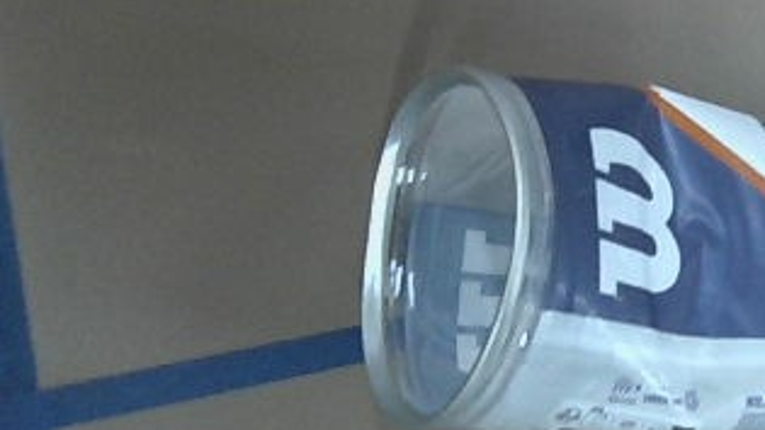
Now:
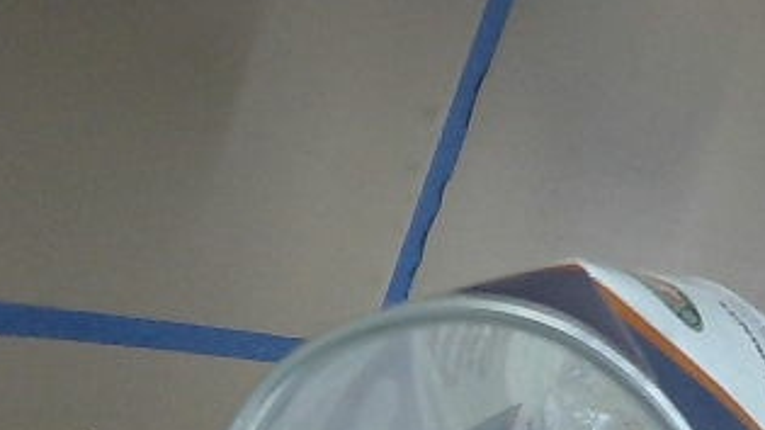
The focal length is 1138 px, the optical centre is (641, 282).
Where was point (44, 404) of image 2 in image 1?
hidden
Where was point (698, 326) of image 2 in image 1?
moved
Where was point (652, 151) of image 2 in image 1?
out of view
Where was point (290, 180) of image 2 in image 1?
[740, 68]
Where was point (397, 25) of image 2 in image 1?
out of view
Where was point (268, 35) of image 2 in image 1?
out of view
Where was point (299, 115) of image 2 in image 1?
out of view
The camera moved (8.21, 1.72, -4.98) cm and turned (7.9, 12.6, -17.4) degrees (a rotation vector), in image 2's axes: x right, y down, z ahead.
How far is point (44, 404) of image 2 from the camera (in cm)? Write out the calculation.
In image 1: hidden, so can't triangulate
Estimated depth ~ 34.8 cm
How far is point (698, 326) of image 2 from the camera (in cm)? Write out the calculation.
In image 1: it moved, so can't triangulate
Estimated depth ~ 18.9 cm
